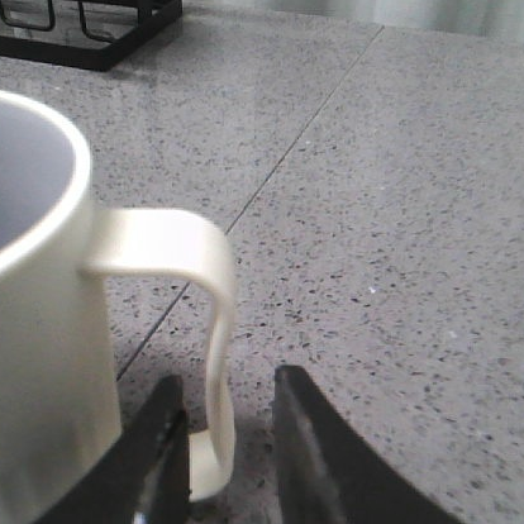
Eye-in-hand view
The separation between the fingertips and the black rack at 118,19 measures 412 mm.
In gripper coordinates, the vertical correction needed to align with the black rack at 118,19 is 65 mm up.
